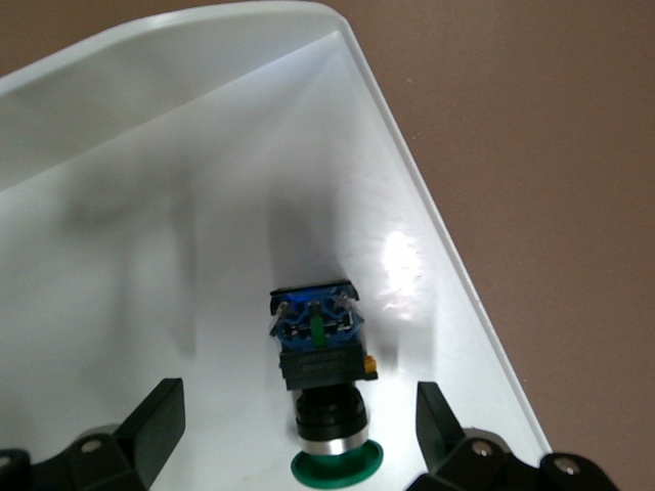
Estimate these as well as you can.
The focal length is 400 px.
I'd like the distance from the camera to the button at (318, 349). Answer: 157 mm
The drawer at (440, 235) is how far from the camera? Answer: 190 mm
depth of the surface at (255, 161) Answer: 185 mm
Is the surface at (278, 23) more distant from the camera than 250 mm? Answer: nope
The surface at (368, 260) to the drawer at (440, 235), how far? Answer: 37 mm
Say the depth of the surface at (386, 271). Answer: 185 mm
Which is the more distant of the surface at (257, 174) and the surface at (522, 17)? Answer: the surface at (522, 17)
